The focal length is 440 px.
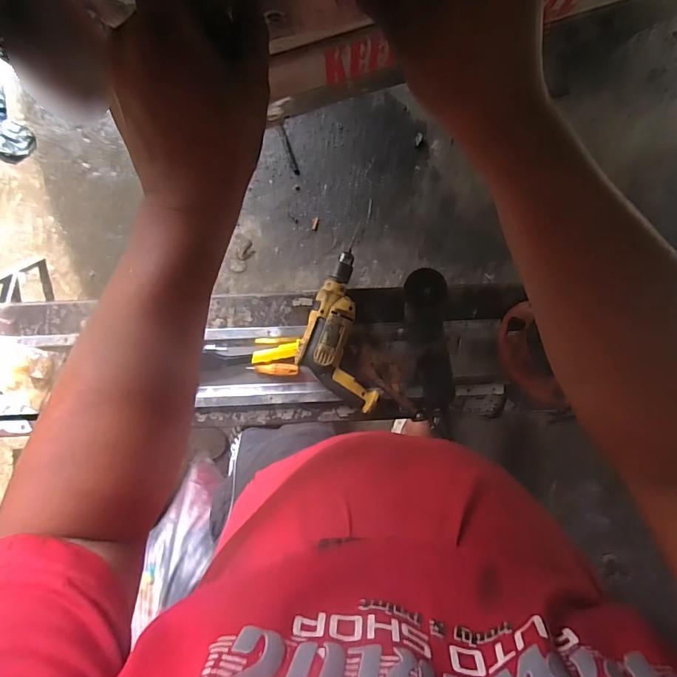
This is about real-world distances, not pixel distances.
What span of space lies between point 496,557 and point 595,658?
3.64 inches

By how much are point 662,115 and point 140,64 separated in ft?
5.17

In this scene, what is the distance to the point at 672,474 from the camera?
10.17 inches

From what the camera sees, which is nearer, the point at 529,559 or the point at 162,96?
the point at 162,96

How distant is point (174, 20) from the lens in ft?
0.73

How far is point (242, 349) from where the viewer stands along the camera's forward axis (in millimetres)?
889

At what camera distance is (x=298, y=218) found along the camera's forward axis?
1.33 m

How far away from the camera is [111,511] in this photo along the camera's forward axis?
0.945 feet

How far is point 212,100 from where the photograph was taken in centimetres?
24.5

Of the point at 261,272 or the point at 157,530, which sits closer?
the point at 157,530

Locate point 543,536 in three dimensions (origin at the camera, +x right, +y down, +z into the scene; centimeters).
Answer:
(14.5, 14.0, 31.2)

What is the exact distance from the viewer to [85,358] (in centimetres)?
27.2

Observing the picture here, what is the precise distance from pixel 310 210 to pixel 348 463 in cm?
108.4

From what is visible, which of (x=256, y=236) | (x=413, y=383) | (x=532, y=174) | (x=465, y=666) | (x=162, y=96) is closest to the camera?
(x=465, y=666)

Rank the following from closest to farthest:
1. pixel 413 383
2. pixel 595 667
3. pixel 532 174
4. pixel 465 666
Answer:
pixel 595 667
pixel 465 666
pixel 532 174
pixel 413 383

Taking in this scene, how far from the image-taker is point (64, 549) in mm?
248

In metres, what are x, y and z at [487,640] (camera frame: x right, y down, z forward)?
(0.077, 0.157, 0.228)

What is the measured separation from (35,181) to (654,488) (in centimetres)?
162.8

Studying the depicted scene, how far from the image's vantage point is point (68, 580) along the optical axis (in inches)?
9.06

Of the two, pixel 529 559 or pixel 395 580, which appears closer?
pixel 395 580

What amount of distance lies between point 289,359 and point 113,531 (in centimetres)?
58.4

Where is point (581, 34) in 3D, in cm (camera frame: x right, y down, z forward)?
(29.2, -36.5, 52.9)

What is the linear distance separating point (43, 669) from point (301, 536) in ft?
0.52
